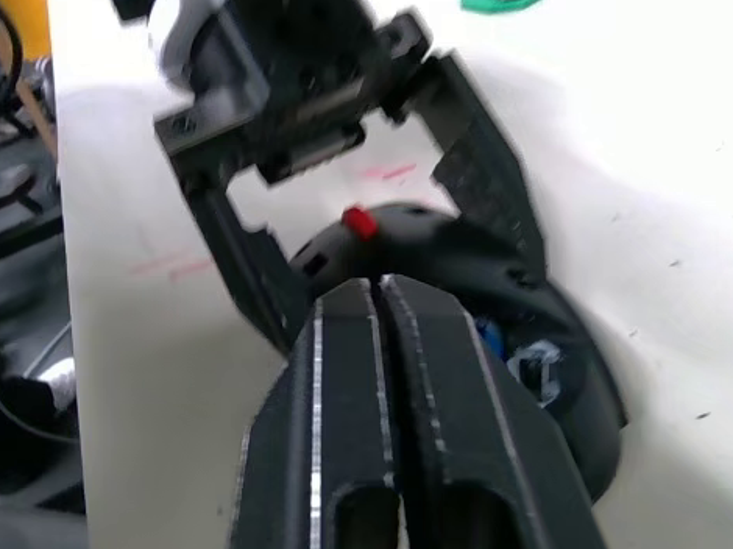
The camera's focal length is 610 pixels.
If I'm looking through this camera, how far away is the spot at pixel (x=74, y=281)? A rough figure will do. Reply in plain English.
Roughly 22 centimetres from the viewpoint.
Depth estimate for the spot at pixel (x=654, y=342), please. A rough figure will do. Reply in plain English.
17 centimetres from the camera.
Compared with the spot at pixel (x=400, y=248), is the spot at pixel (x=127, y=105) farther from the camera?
yes
